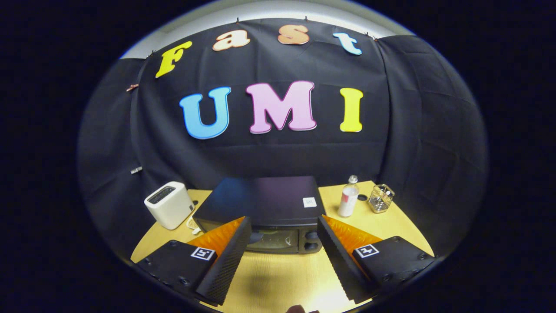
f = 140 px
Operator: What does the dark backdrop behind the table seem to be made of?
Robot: Black fabric
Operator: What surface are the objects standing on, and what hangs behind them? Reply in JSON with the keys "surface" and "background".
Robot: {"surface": "light wooden table", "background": "black cloth"}
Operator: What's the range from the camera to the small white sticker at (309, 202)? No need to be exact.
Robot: Depth: 13 inches.
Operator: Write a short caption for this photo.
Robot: Gripper facing a black oven on a table
